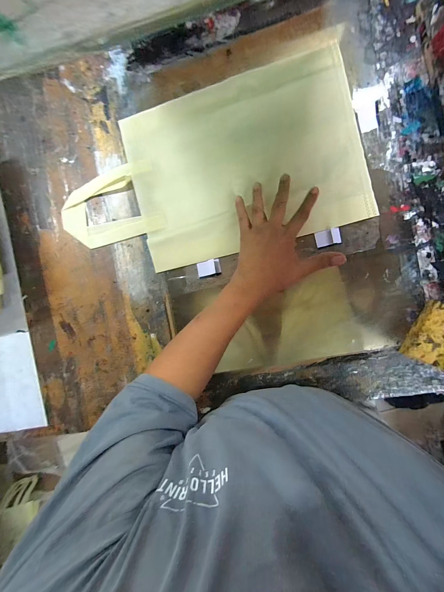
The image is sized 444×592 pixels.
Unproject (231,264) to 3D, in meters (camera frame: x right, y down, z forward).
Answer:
(0.017, -0.057, 0.444)

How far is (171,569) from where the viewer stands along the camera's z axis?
16.1cm

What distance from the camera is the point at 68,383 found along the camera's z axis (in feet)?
1.68

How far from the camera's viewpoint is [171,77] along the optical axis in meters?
0.46

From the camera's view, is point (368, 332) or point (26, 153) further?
point (26, 153)

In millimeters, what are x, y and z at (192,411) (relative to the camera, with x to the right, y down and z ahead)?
(-42, 162, 347)

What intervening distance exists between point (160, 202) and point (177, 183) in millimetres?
46

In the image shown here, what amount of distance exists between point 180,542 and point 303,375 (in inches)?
12.39

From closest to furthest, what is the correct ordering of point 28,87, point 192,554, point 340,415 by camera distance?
point 192,554
point 340,415
point 28,87

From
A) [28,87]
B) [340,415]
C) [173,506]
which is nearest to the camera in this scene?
[173,506]

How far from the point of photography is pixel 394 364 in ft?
1.35

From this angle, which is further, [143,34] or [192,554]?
[143,34]

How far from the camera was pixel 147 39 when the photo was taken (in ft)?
1.47

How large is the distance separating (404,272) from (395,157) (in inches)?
7.32

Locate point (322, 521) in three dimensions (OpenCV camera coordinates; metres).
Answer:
(0.076, 0.172, 0.189)

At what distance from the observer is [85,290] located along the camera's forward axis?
1.638 ft

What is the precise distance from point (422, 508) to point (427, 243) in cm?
36.3

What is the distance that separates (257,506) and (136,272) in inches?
15.96

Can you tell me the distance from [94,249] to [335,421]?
499mm

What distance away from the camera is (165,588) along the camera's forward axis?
153mm

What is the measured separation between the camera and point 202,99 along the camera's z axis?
1.447 feet

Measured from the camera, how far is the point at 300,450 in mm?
249

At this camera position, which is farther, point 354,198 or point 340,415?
point 354,198
